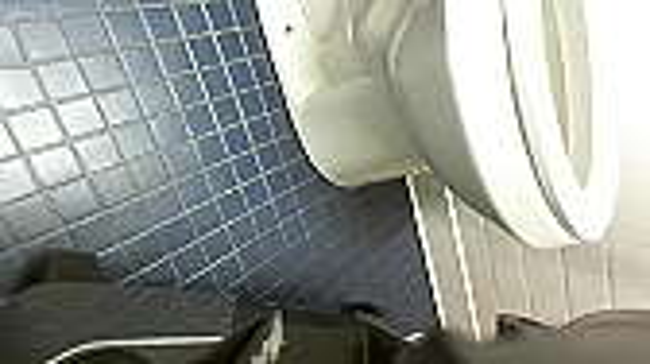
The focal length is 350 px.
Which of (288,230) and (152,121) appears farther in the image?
(288,230)

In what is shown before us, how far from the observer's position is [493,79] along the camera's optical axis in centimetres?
34.7

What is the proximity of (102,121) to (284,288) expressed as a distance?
434mm

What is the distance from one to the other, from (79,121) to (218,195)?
9.09 inches

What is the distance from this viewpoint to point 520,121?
36.0cm

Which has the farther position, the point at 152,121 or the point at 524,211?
the point at 152,121

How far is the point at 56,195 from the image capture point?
1.538ft

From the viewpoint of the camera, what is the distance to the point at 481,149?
388 millimetres

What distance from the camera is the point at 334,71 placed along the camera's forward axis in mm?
728

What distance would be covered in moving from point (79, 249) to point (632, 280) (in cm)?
97.0

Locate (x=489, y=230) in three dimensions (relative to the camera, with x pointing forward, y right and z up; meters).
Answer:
(0.867, 0.423, -0.097)

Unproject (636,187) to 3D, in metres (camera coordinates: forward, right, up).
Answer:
(0.608, 0.557, 0.006)

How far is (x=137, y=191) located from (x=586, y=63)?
2.337 ft

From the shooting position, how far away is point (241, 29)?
66.0 cm

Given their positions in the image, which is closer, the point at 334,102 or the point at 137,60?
the point at 137,60

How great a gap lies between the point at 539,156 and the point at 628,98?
0.358 metres

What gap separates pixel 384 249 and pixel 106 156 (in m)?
0.656

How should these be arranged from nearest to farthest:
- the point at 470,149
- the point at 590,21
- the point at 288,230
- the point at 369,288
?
the point at 470,149 < the point at 590,21 < the point at 288,230 < the point at 369,288

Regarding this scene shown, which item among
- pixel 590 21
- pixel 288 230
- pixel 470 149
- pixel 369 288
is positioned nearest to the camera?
pixel 470 149

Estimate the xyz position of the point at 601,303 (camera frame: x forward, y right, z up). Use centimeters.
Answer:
(74.1, 60.4, -24.2)

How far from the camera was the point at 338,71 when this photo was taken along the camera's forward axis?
71.6 cm

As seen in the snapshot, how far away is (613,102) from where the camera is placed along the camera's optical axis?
549 mm

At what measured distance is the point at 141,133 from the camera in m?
0.540
